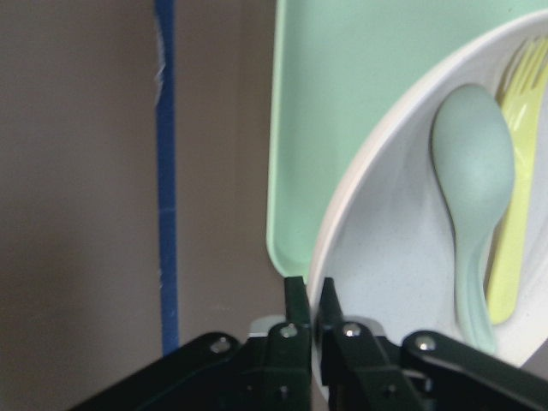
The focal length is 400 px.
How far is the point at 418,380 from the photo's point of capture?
0.330 ft

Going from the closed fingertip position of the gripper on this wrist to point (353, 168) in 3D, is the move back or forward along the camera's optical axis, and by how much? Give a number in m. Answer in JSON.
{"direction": "back", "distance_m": 0.019}

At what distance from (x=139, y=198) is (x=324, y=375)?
139 millimetres

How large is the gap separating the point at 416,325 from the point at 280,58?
16.2 cm

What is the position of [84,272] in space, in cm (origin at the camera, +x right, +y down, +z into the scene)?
(-10.5, 3.7, 21.4)

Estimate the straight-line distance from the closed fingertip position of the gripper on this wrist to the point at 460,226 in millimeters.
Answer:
80

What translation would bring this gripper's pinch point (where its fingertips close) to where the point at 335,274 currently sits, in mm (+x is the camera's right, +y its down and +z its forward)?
(11, -10, 6)

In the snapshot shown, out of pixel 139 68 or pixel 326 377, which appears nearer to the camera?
pixel 326 377

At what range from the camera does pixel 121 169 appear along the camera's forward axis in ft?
0.684

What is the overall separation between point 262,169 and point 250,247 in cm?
5.0

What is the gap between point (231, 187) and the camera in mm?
237

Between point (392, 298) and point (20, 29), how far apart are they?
0.207 meters

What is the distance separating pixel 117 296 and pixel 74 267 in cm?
2.9

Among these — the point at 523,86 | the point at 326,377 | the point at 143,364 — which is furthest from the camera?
the point at 143,364

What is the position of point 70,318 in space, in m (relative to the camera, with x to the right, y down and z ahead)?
(-0.114, 0.062, 0.216)

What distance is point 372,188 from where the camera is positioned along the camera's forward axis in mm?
162

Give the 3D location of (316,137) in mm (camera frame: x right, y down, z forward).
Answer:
(22, -42, 253)

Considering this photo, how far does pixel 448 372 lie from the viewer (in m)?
0.096

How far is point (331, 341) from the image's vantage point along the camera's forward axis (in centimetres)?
11.5

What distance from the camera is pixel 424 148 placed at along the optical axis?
168 millimetres

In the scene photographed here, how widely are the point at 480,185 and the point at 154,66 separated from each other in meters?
0.164

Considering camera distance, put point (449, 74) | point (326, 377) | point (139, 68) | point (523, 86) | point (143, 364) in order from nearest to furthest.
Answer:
point (326, 377), point (449, 74), point (523, 86), point (139, 68), point (143, 364)

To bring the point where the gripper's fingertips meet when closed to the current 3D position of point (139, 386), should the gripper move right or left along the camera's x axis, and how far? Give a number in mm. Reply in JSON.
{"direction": "left", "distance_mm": 43}

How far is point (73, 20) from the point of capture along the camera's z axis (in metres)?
0.183

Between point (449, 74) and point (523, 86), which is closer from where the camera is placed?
point (449, 74)

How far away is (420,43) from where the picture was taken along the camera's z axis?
269 mm

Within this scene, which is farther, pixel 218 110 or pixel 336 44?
pixel 336 44
